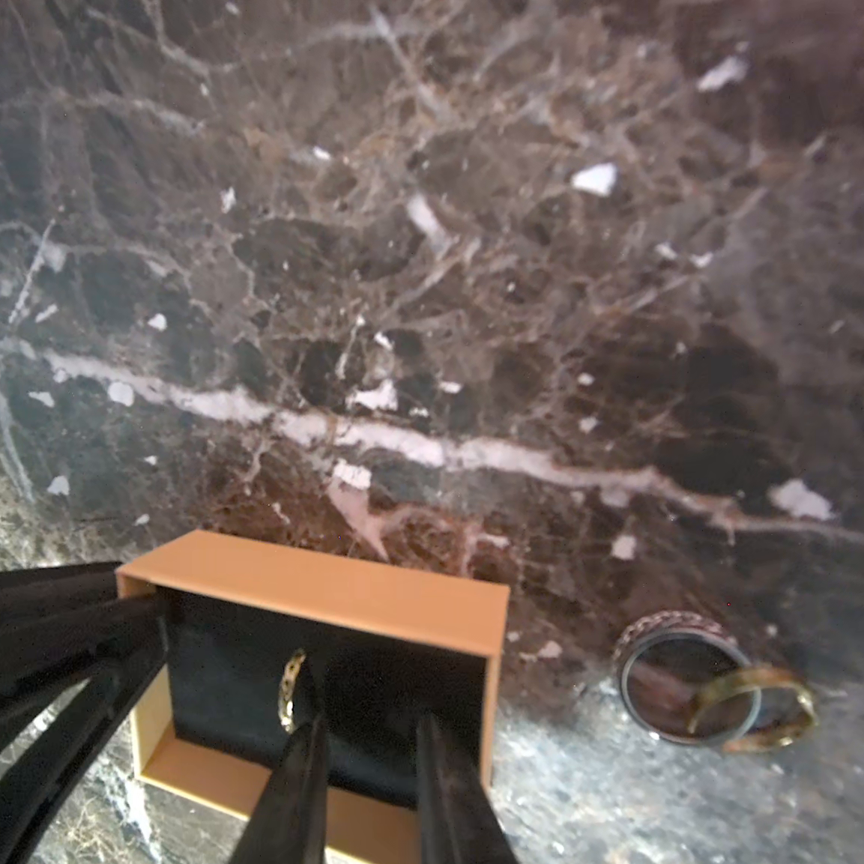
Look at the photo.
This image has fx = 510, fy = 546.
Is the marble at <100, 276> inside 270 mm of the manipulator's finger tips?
yes
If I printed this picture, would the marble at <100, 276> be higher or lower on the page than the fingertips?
higher
